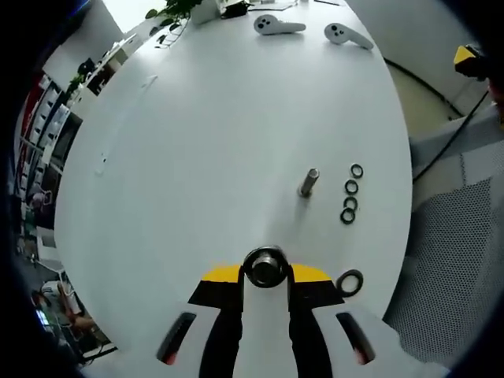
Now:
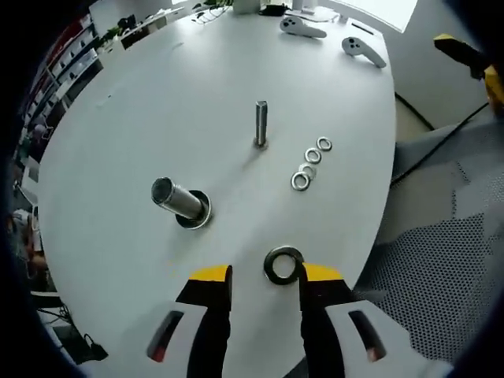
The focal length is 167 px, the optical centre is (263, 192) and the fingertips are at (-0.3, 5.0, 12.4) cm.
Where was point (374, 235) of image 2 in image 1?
[407, 234]
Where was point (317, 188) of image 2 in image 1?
[363, 216]
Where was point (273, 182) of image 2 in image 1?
[326, 222]
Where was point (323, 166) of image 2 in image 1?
[361, 194]
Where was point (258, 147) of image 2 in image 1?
[303, 196]
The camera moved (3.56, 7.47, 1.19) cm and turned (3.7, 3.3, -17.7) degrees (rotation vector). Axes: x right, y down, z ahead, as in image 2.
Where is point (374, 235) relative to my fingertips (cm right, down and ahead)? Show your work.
Same point in image 1: (407, 234)
Lens distortion: too large to triangulate
Estimated depth ≈ 15.0 cm
Right of the camera ≈ 12.1 cm
Down from the camera ≈ 4.8 cm
Offset = (right, down, depth) - fingertips = (12.1, 4.8, 15.0) - (-0.3, 5.0, 12.4) = (12.4, -0.2, 2.6) cm
Between the fingers? no
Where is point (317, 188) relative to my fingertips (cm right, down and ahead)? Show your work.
Same point in image 1: (363, 216)
Lens distortion: too large to triangulate
Estimated depth ≈ 16.4 cm
Right of the camera ≈ 5.5 cm
Down from the camera ≈ -0.4 cm
Offset = (right, down, depth) - fingertips = (5.5, -0.4, 16.4) - (-0.3, 5.0, 12.4) = (5.8, -5.4, 4.0) cm
Between the fingers? no
